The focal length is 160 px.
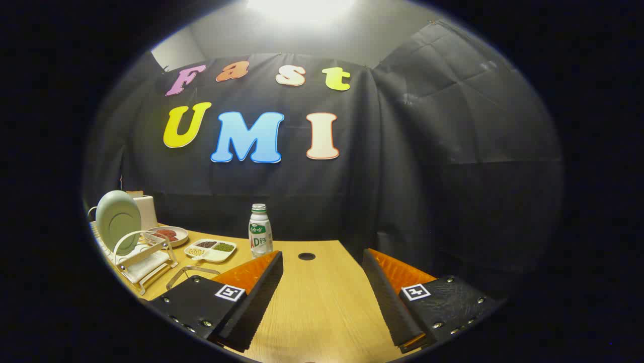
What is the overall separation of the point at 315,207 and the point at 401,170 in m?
0.45

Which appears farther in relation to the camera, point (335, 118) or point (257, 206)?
point (335, 118)

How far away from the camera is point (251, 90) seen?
703mm

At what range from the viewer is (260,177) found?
72.4cm

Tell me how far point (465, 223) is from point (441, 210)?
4.72 inches

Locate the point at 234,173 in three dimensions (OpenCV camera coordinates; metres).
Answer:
(-0.429, -0.077, 0.685)

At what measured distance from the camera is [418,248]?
1.762ft

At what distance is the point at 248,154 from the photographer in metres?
0.71

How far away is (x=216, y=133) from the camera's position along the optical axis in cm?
65.1

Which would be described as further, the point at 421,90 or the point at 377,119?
the point at 377,119

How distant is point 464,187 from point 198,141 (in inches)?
44.25

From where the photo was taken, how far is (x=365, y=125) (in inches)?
33.70

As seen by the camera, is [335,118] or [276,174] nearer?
[276,174]

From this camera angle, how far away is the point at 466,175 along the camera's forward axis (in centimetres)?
35.9

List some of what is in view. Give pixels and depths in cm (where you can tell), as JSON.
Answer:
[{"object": "pale green plate", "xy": [117, 221]}, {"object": "white dish rack", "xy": [144, 259]}, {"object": "small dish", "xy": [168, 234]}, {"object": "divided tray", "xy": [212, 249], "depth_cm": 39.4}, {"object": "small bottle", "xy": [260, 231], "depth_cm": 36.6}]

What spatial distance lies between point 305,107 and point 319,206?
615 millimetres

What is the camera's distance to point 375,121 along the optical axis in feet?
2.73

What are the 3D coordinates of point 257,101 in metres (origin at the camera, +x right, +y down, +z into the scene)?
(-0.371, -0.538, 0.717)
